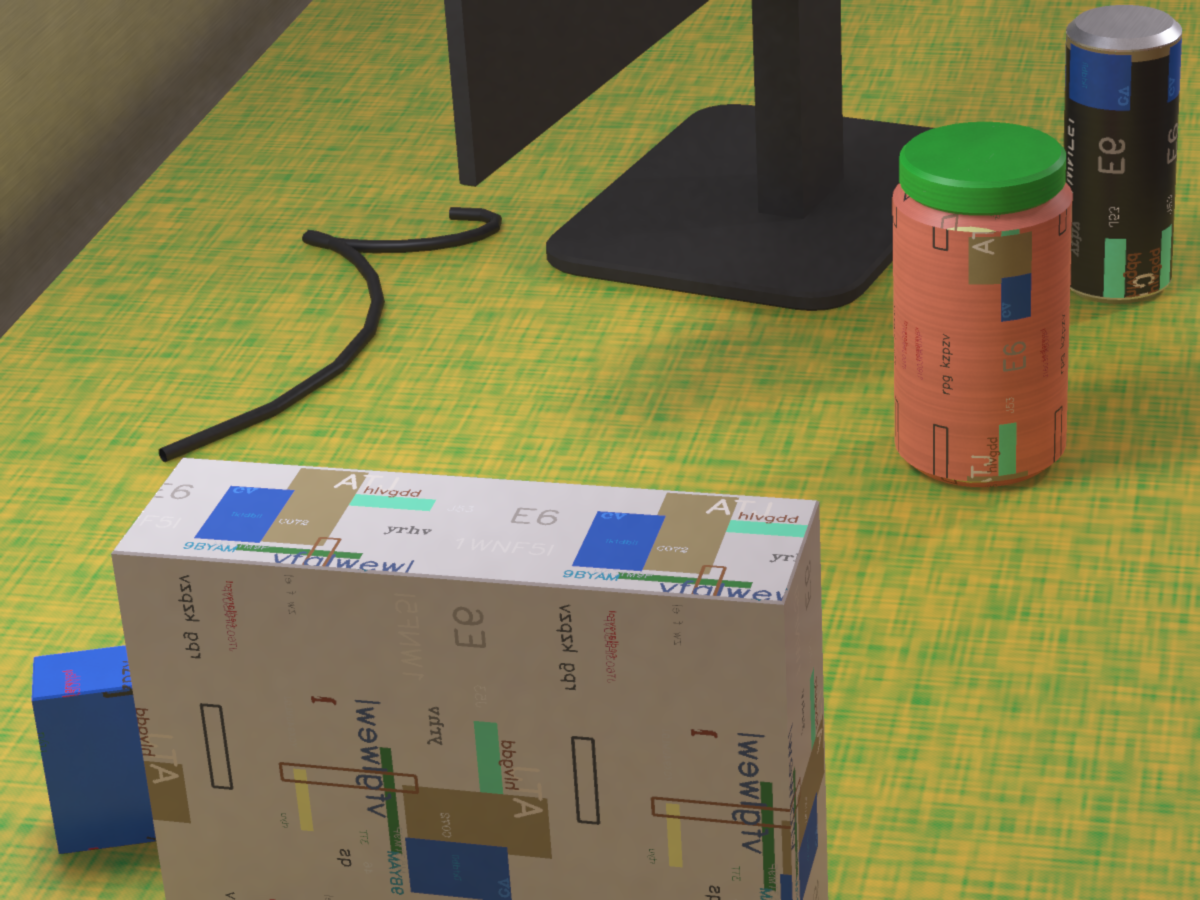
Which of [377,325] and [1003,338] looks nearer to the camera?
[1003,338]

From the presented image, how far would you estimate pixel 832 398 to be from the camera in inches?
51.36

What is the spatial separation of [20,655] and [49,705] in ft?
0.51

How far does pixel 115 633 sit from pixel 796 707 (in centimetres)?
37.8

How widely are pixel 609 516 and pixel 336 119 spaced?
0.79 meters

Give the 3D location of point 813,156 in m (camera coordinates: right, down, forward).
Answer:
(0.108, -0.149, 1.456)

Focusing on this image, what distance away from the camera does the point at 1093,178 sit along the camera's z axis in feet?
4.41

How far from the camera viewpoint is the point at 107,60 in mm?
1610

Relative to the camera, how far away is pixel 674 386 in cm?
132.4

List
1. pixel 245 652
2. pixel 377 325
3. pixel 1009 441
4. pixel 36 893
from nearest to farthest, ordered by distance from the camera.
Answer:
pixel 245 652
pixel 36 893
pixel 1009 441
pixel 377 325

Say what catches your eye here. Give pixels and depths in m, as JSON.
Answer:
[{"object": "jar", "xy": [981, 303], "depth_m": 1.177}]

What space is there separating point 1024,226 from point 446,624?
0.39 metres

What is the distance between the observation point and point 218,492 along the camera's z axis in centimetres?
92.4

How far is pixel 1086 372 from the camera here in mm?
1313

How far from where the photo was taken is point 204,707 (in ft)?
3.00

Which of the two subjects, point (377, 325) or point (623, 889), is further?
point (377, 325)

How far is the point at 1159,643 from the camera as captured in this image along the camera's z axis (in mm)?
1109

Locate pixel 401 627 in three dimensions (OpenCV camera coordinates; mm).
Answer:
(-61, 55, 882)
